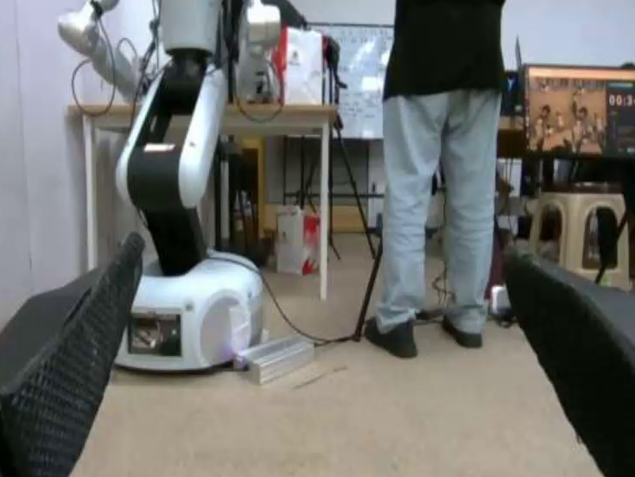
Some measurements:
### Camera-to-point 366,266 range?
252 cm

### Guess how far the lit monitor at 584,111 is from the lens.
192 cm

### how far away is point 345,211 from the camera in this shot
361 cm

### Q: distance between point 585,229 and the lit monitor at 584,111?
45 cm

### Which is the more distant of point 358,138 and point 485,100?
point 358,138

